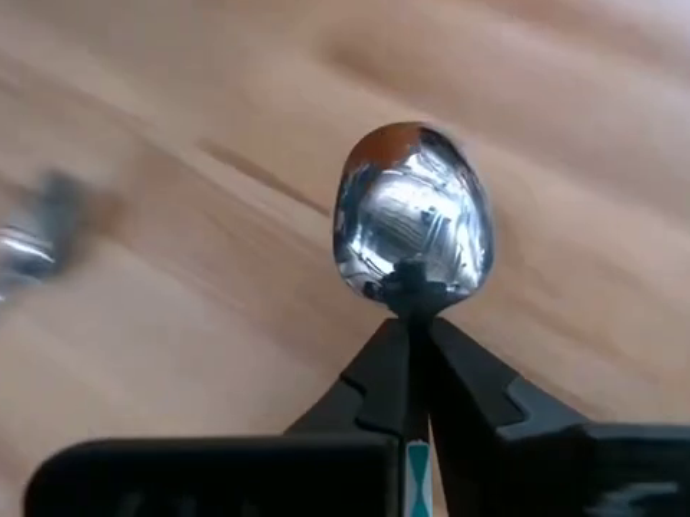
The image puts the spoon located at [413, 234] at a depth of 105mm.
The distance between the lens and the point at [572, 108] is 149mm.
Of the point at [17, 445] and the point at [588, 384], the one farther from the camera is the point at [17, 445].
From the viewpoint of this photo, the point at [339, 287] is 154mm away.
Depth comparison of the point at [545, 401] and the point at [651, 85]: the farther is the point at [651, 85].
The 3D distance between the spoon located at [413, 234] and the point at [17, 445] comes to 158mm.
